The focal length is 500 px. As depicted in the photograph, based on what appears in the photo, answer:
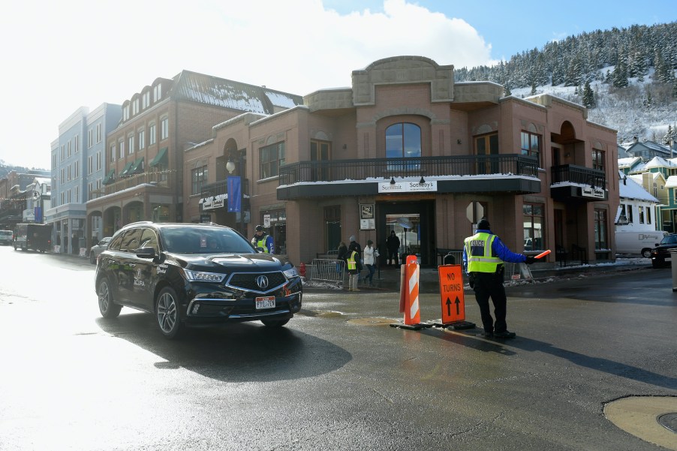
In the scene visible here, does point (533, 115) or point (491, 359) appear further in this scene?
point (533, 115)

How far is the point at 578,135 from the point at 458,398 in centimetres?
2821

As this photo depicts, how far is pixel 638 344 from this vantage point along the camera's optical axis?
7387 millimetres

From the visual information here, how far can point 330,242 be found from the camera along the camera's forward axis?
2530 cm

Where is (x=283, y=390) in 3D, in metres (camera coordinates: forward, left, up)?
(5.13, 0.56, -1.68)

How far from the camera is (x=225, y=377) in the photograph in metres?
5.68

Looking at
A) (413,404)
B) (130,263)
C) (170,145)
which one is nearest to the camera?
(413,404)

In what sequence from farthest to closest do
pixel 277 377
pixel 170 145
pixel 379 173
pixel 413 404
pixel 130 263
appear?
1. pixel 170 145
2. pixel 379 173
3. pixel 130 263
4. pixel 277 377
5. pixel 413 404

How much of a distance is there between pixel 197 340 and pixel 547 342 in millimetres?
5334

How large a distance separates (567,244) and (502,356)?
26.0 m

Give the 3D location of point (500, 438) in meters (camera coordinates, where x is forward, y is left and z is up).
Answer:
(3.88, -1.24, -1.64)

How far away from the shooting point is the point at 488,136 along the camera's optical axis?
24953 millimetres

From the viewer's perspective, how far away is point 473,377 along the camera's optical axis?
18.6 ft

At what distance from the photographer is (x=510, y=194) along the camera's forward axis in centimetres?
2423

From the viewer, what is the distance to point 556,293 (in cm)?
1503

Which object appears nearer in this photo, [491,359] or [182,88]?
[491,359]

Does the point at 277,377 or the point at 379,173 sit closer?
the point at 277,377

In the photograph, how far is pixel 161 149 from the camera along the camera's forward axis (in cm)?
3869

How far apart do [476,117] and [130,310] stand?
19533mm

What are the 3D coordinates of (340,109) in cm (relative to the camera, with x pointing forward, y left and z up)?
(2486, -9, 573)

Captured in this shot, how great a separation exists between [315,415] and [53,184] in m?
73.8

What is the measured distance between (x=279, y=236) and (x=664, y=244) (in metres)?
20.3

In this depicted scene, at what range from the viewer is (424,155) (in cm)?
2409
